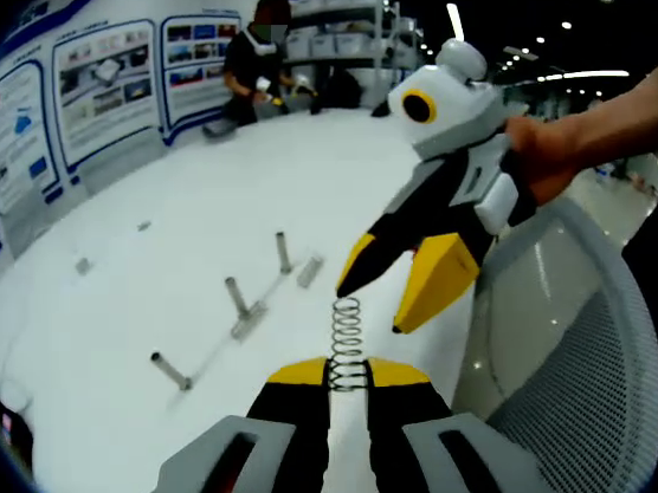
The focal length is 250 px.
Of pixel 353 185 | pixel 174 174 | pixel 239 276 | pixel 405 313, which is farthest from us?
pixel 174 174

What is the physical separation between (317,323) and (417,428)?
213 mm

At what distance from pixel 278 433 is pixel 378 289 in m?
0.254

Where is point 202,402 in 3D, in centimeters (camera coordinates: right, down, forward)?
(-12.0, 14.7, 18.1)

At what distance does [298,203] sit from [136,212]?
421 mm

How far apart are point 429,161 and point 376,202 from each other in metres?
0.286

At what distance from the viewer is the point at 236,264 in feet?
1.102

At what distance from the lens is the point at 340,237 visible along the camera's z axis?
1.247 ft

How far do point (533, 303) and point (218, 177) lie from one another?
701 millimetres

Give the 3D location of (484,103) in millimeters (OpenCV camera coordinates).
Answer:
(98, -91, 118)

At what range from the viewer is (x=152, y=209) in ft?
1.597

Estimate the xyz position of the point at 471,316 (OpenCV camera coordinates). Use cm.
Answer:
(16.5, 8.3, 25.1)

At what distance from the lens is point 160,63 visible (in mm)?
1325

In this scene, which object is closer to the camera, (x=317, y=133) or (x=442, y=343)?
(x=442, y=343)

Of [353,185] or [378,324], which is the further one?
[353,185]

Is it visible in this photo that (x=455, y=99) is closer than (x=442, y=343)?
Yes

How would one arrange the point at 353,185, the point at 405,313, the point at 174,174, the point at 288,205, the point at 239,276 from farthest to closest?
the point at 174,174
the point at 353,185
the point at 288,205
the point at 239,276
the point at 405,313

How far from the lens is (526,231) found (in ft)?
0.827

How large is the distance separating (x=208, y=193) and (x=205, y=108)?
6.924 ft

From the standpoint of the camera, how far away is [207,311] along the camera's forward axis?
270mm

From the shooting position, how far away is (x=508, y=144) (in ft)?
0.390

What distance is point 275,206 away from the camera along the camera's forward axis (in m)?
0.464

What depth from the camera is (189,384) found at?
0.194 m
